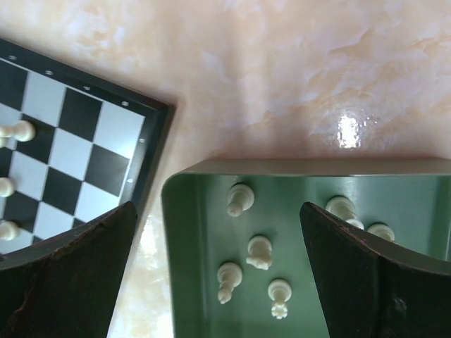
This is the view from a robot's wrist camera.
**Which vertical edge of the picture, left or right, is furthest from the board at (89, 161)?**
right

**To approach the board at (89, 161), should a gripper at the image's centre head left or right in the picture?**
left

